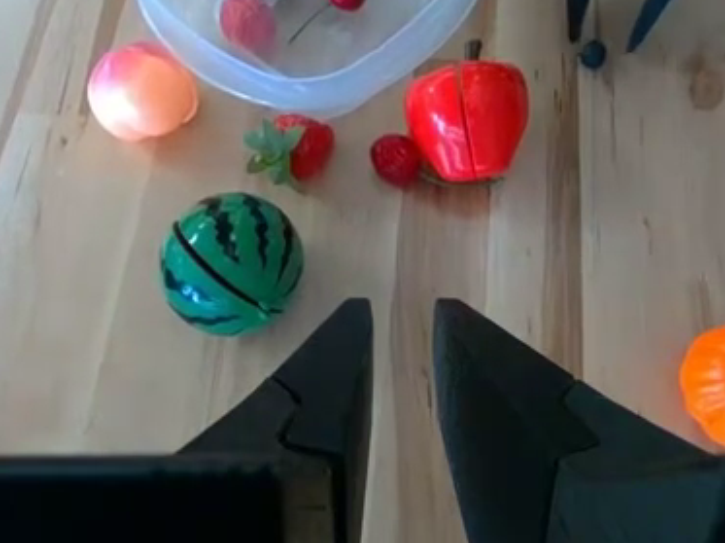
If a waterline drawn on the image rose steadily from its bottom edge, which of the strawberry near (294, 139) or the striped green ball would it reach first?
the striped green ball

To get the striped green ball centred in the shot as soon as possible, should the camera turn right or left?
left

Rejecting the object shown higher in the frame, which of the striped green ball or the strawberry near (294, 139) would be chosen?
the striped green ball

